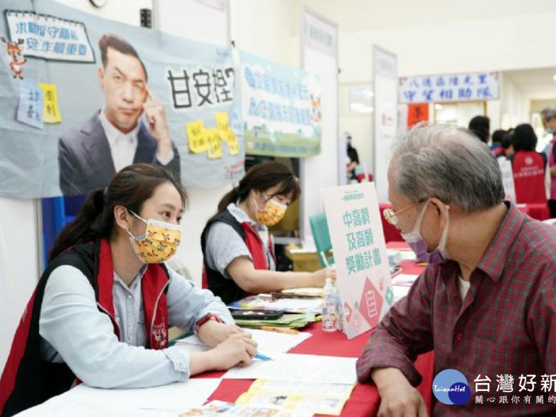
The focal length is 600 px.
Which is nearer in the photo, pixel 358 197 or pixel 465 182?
pixel 465 182

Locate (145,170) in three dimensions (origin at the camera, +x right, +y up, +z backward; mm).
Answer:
(-399, 115, -1794)

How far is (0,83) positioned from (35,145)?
0.33 m

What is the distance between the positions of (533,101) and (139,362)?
18647mm

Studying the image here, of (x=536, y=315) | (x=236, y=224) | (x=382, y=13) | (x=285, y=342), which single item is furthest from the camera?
(x=382, y=13)

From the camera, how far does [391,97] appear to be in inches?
269

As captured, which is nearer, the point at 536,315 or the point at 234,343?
the point at 536,315

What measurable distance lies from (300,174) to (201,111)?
1.63m

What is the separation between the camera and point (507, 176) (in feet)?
18.5

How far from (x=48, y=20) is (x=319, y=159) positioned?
336 cm

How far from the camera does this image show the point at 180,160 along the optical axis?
13.5 feet

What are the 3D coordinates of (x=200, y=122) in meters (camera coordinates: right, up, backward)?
(-0.55, 0.61, -4.25)

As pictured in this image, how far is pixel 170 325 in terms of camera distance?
2.04 meters

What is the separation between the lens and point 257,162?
5.67 metres

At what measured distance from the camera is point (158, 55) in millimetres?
3811

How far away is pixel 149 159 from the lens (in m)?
3.83

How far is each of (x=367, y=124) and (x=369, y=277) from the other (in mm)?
7612

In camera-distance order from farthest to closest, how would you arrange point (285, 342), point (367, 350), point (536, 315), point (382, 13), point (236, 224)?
1. point (382, 13)
2. point (236, 224)
3. point (285, 342)
4. point (367, 350)
5. point (536, 315)

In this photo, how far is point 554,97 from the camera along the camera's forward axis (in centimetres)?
1678

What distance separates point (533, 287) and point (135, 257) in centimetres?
109

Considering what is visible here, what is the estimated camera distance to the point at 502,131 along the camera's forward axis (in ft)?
25.3

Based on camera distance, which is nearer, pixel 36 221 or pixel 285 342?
pixel 285 342

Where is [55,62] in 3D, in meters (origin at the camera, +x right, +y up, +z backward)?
(-1.13, 0.74, -3.02)
